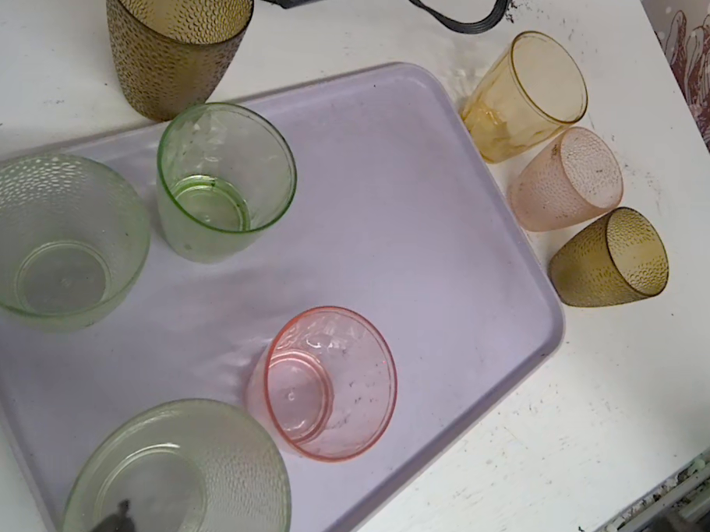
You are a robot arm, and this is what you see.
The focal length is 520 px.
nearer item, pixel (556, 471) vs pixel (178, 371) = Pixel (178, 371).
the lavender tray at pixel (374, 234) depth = 41 centimetres.
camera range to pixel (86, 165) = 26 centimetres.
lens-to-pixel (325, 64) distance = 44 centimetres.
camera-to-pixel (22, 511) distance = 28 centimetres.
